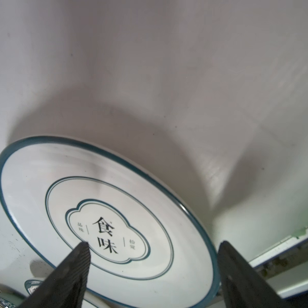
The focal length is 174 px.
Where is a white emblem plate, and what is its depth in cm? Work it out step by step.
Location: (95, 187)
Opposite edges: (0, 155), (215, 294)
Size in the image = √((215 − 0)² + (294 − 155)²) = 256 px
Actual size ≈ 17.1 cm
Distance from the camera = focal length × actual size / size in the image = 174 × 17.1 / 256 = 11.6 cm
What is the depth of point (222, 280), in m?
0.089
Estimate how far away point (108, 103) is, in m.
0.090
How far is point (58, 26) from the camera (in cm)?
7.8
